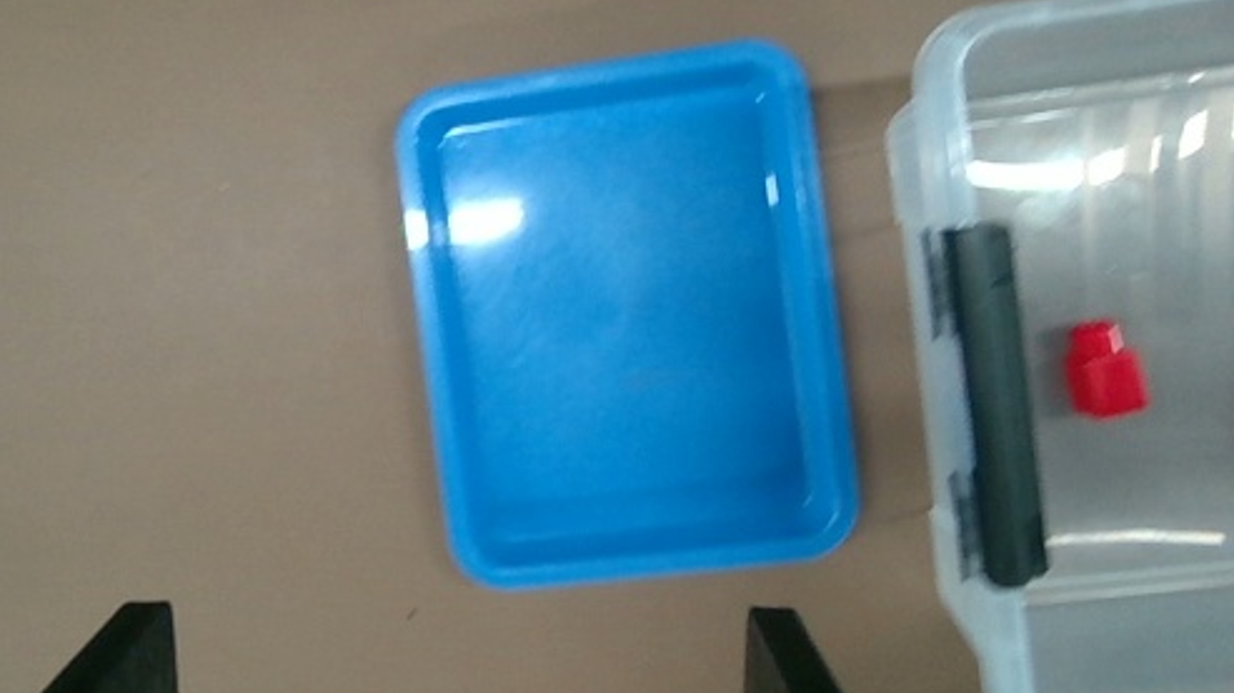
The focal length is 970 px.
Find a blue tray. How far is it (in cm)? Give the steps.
Pixel: (617, 218)
Edge pixels: (594, 66), (659, 572)
Size in pixels = √((659 - 594)² + (572 - 66)²) = 510 px
Actual size ≈ 33.0 cm
Depth = focal length × actual size / size in pixels = 970 × 33.0 / 510 = 62.8 cm
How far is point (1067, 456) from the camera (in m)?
0.63
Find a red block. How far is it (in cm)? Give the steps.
Pixel: (1105, 374)
Edge pixels: (1091, 321), (1115, 416)
Size in pixels = √((1115 - 1091)² + (416 - 321)²) = 98 px
Actual size ≈ 5.9 cm
Depth = focal length × actual size / size in pixels = 970 × 5.9 / 98 = 58.4 cm
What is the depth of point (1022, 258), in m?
0.62
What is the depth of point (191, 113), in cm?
67.4
